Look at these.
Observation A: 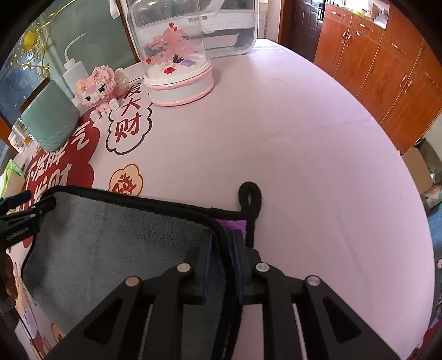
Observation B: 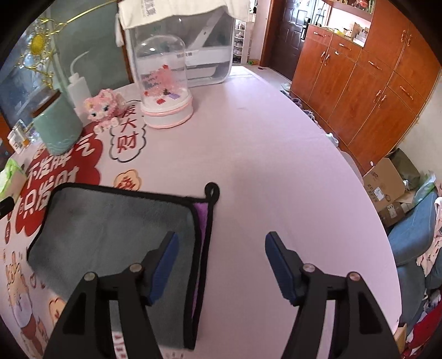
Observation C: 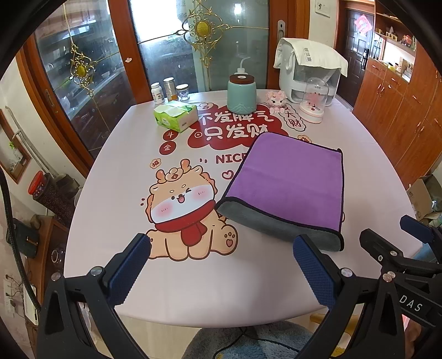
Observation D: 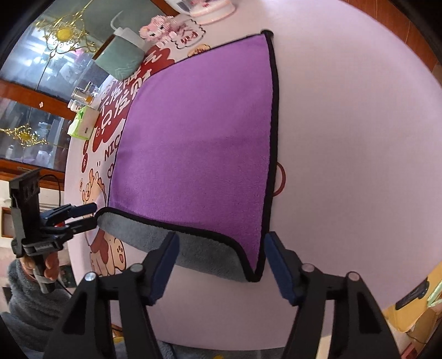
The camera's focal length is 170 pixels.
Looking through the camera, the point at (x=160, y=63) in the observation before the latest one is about 24.3 inches away.
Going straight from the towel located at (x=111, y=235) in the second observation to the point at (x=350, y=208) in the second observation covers 14.9 inches.
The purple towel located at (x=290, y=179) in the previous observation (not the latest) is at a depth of 15.9 inches.
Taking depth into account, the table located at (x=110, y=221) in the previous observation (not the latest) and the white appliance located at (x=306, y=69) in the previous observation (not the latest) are 33.9 inches apart.
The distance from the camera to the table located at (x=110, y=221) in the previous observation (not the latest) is 14.7 inches.
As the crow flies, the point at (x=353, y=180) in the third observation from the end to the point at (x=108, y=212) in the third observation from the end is 17.0 inches.
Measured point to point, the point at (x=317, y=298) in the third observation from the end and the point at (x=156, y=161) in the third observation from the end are 10.4 inches apart.
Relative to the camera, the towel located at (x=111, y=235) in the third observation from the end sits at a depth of 7.2 inches.
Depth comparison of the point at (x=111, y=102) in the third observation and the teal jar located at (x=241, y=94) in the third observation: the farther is the point at (x=111, y=102) in the third observation.
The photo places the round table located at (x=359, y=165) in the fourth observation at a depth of 4.8 inches.
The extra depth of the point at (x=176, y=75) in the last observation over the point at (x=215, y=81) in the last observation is 1.6 inches.
